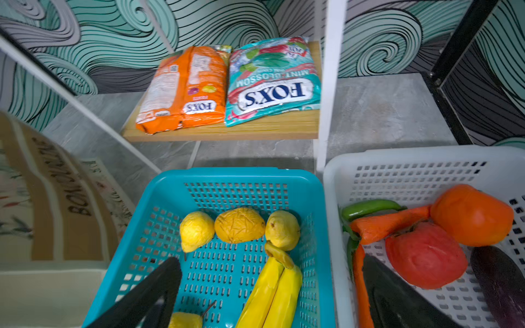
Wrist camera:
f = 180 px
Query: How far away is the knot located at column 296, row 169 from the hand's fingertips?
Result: I don't see a knot.
Query: Along the line the hand is pointing, how far ahead of the fingertips does the red fruit located at column 426, row 255 lie?
Result: Approx. 79 mm
Query: How far sideways must you move the gripper to be aligned with the green pepper located at column 369, row 206?
Result: Right: 157 mm
Query: Find a carrot and give the pixel.
Result: column 389, row 224
